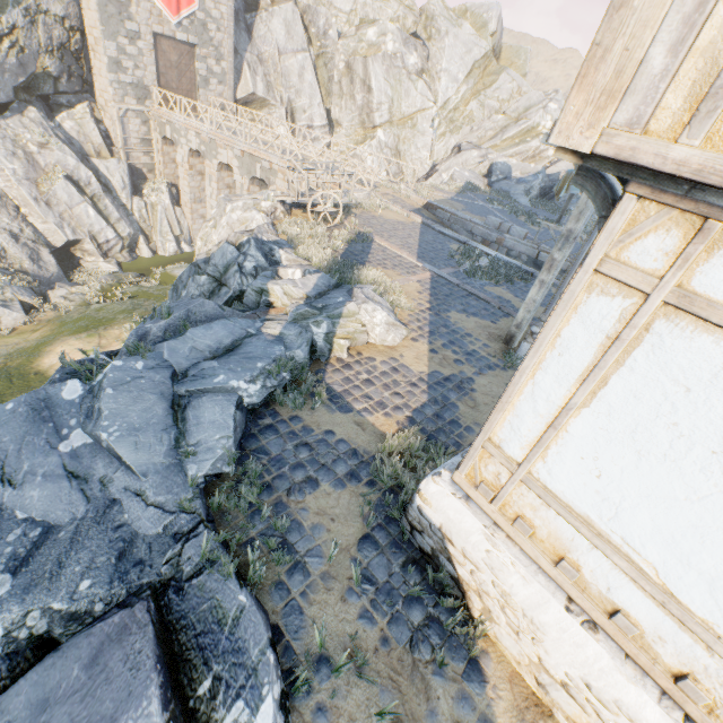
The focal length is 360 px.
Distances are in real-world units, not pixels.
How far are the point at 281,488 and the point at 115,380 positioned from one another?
102 inches

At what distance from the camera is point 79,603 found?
113 inches

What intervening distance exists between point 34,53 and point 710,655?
3195 cm

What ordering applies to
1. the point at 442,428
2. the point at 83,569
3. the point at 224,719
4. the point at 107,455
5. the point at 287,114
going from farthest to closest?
the point at 287,114 > the point at 442,428 > the point at 107,455 > the point at 83,569 > the point at 224,719

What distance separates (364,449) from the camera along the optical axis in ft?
17.0

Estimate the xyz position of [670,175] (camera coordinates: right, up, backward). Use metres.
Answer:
(1.56, 0.94, -1.83)

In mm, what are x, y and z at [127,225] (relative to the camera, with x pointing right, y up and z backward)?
(-15360, 8920, -23688)

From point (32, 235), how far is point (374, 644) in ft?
87.6

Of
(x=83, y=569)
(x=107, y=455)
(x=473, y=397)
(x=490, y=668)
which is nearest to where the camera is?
(x=83, y=569)

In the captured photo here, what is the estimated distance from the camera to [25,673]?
2658 mm

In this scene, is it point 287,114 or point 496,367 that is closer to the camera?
point 496,367

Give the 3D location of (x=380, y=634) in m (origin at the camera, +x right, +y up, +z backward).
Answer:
(0.18, -2.60, -3.44)

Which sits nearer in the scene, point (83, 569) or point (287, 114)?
point (83, 569)

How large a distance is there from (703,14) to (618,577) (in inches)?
136

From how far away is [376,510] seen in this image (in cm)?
446

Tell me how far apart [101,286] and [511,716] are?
77.8ft

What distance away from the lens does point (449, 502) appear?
366cm

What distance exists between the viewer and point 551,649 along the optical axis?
3080 millimetres

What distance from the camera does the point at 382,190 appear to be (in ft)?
62.5

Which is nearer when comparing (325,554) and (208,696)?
(208,696)

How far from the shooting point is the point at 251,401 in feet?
17.0

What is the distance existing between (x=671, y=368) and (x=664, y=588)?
1604 millimetres

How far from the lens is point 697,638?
2.47 metres
